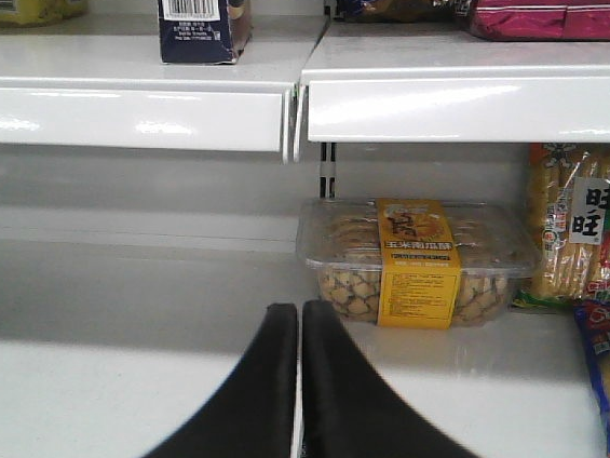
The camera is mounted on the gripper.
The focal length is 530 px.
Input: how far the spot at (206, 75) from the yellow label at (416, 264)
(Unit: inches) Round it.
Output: Approximately 12 in
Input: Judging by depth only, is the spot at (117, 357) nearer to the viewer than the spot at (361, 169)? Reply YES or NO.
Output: YES
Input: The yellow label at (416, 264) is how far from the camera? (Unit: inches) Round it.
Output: Approximately 20 in
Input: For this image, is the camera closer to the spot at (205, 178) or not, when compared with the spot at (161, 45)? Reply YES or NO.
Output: NO
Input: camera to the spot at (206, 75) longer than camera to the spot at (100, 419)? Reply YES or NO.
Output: NO
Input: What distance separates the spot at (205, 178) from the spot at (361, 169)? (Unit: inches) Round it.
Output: Approximately 8 in
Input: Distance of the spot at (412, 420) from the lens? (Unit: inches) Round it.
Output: Approximately 3 in
